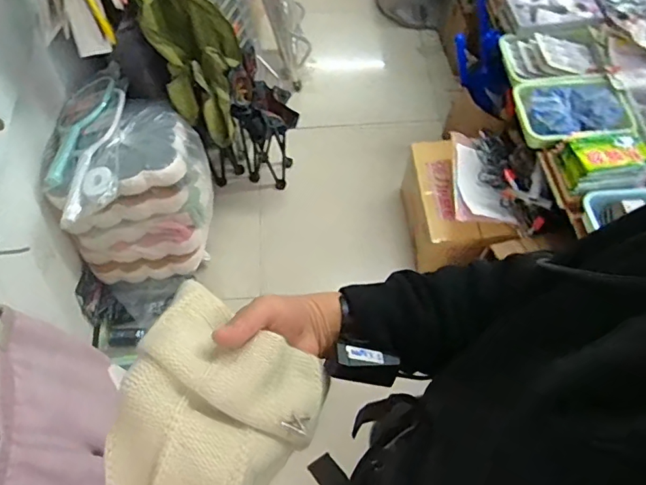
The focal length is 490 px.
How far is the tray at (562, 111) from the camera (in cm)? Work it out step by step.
Edge pixels: (517, 117), (627, 98)
Physical size ≈ 32.8 cm
Size in pixels = √((627 − 517)² + (117 − 98)²) = 112 px
Distance from the camera = focal length × physical size ÷ size in pixels = 490 × 32.8 ÷ 112 = 143.5 cm
